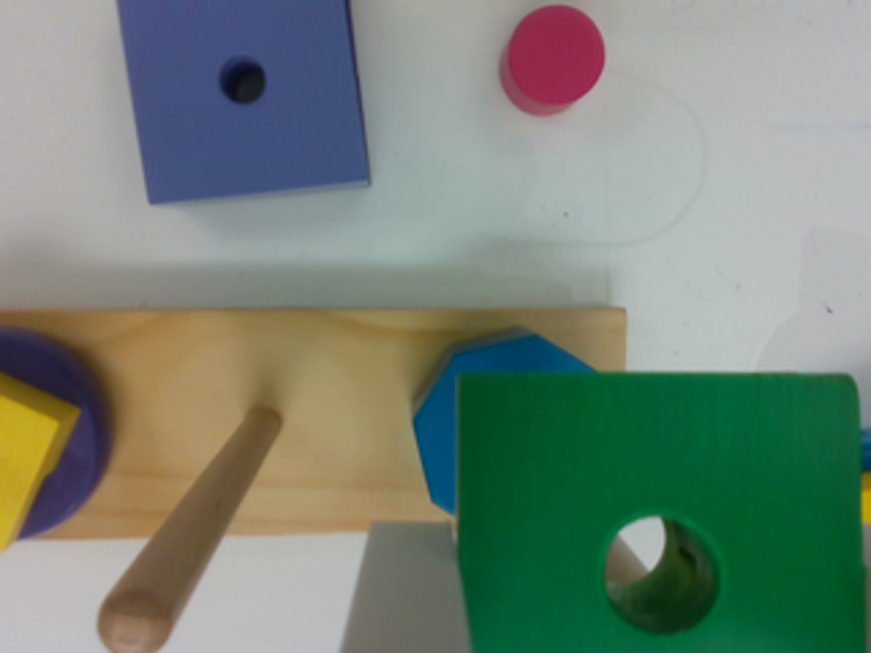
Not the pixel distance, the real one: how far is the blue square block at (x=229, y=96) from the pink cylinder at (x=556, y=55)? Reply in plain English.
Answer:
Somewhere around 11.9 cm.
